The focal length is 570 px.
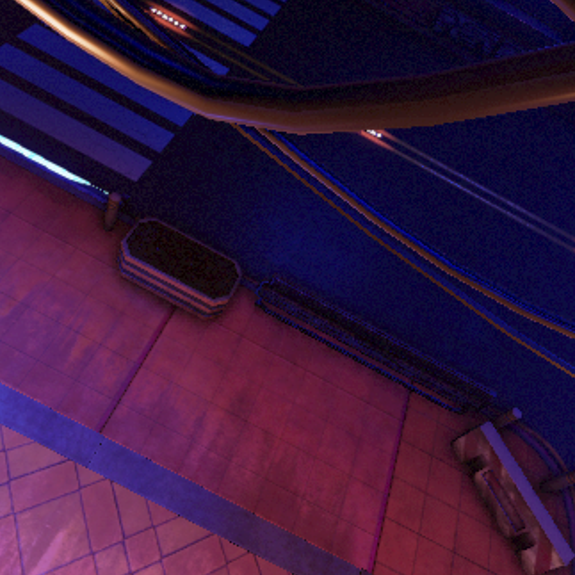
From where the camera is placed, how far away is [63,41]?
44.8 feet

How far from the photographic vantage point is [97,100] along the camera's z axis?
13172mm

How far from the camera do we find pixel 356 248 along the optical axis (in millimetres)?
13799

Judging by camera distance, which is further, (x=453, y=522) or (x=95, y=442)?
(x=453, y=522)

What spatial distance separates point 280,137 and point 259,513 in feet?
28.5

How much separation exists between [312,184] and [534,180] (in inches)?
669

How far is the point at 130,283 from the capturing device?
11196 millimetres

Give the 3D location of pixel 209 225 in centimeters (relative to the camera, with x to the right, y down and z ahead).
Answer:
(-172, -147, 1265)

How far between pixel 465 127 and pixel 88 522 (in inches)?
587

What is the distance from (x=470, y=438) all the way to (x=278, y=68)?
36.1ft

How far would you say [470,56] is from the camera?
19865 mm

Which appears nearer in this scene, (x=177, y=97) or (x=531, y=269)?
(x=177, y=97)

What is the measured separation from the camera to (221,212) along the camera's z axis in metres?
12.9

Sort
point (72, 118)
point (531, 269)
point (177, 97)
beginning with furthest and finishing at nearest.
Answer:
point (531, 269) > point (72, 118) > point (177, 97)

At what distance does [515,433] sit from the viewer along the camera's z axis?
12670mm

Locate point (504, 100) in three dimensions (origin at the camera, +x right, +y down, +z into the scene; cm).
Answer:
(76, -66, 187)

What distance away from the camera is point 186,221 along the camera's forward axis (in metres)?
12.5

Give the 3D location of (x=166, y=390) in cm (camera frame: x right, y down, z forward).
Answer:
(-208, 166, 1055)

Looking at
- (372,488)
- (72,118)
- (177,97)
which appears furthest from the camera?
(72,118)

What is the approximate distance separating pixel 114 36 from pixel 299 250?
1094 cm

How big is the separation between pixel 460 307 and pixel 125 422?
8.10 m

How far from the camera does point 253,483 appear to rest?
10.4m

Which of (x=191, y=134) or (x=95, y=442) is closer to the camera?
(x=95, y=442)
